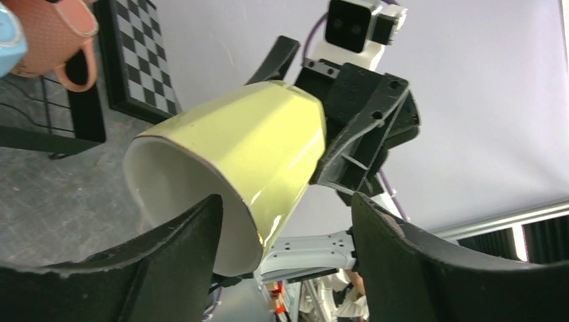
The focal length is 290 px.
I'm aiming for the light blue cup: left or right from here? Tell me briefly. Left, no doubt.
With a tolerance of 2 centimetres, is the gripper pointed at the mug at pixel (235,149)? No
